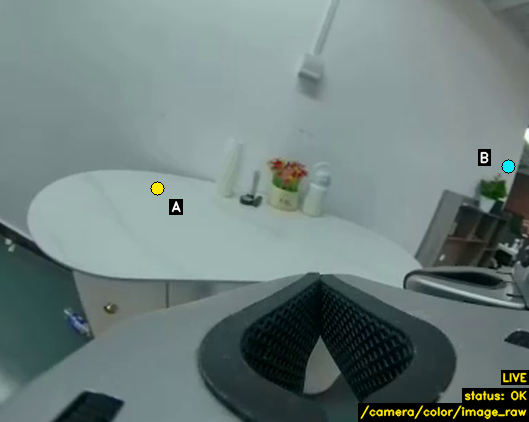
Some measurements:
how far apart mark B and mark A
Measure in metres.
2.213 m or so.
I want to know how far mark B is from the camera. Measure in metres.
0.922 m.
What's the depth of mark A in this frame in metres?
The camera is 0.691 m from mark A.
